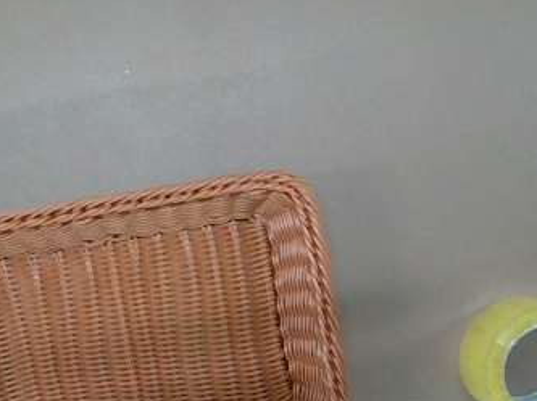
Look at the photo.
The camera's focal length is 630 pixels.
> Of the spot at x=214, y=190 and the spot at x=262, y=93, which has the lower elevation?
the spot at x=262, y=93
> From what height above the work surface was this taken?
536 mm
